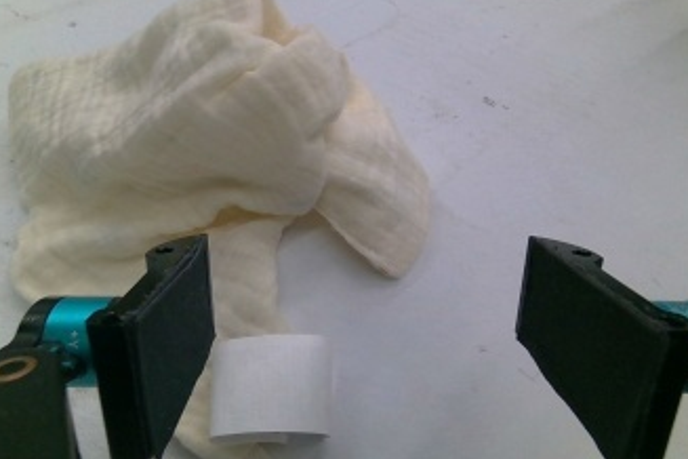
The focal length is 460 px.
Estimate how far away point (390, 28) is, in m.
0.320
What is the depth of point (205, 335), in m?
0.094
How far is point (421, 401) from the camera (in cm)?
15.4
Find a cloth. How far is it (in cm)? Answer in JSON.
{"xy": [211, 129], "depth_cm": 14.9}
